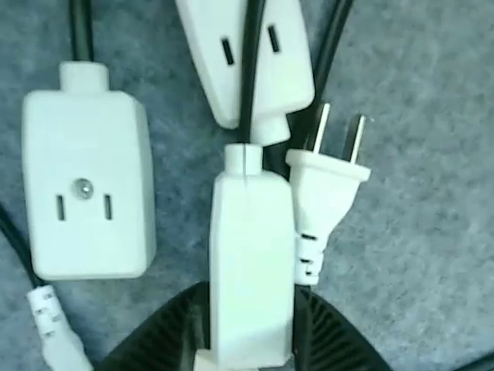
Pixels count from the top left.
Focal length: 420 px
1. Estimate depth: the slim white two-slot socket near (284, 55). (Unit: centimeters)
11.3 cm
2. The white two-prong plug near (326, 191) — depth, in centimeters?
12.3 cm
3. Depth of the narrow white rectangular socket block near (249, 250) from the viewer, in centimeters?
11.5 cm
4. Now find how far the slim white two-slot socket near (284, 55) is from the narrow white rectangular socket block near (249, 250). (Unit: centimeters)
5.4 cm
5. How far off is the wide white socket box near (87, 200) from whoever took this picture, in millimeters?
115 mm
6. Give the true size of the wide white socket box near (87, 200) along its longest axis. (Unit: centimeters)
5.9 cm
